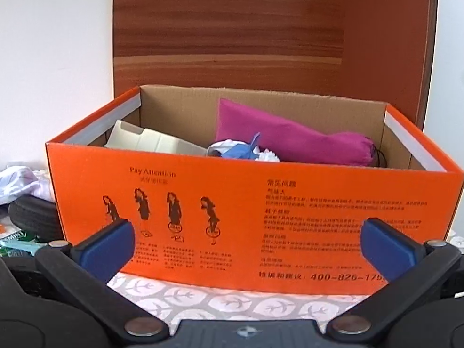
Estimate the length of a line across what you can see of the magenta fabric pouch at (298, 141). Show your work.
Real size ≈ 17.3 cm
Opposite edges: (216, 120), (380, 162)
Size in pixels = √((380 - 216)² + (162 - 120)²) = 169 px
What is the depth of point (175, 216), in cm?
22.0
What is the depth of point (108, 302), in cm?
6.2
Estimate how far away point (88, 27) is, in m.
0.394
